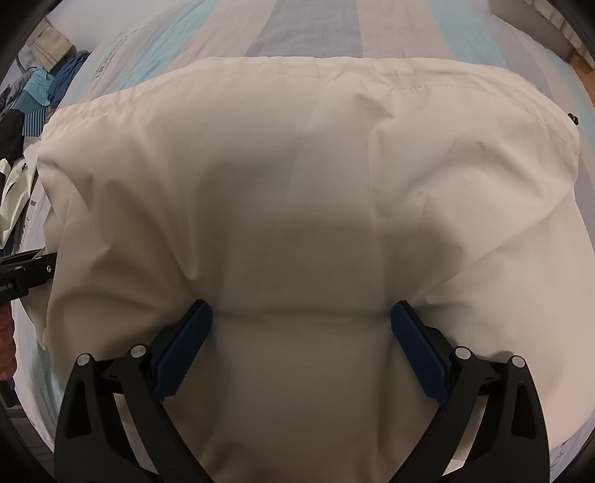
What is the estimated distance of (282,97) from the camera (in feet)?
0.353

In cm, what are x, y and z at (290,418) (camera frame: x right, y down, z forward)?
(-0.7, 9.5, 9.6)

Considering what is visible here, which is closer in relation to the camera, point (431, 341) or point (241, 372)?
point (431, 341)

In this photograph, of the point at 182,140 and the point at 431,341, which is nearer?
the point at 431,341

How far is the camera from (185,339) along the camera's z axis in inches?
3.21

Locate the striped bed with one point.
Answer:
(298, 29)

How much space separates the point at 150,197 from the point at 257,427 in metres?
0.139

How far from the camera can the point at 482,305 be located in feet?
0.265

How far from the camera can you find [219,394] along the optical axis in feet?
0.331

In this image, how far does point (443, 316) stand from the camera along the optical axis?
92 millimetres

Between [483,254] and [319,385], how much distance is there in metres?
0.105

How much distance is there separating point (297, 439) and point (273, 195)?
0.436 ft

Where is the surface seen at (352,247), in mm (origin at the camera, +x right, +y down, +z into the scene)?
(23, 2, 107)

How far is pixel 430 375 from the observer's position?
2.59 inches

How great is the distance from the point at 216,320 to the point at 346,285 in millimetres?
70

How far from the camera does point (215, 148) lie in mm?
102

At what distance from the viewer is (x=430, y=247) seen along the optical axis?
0.321ft
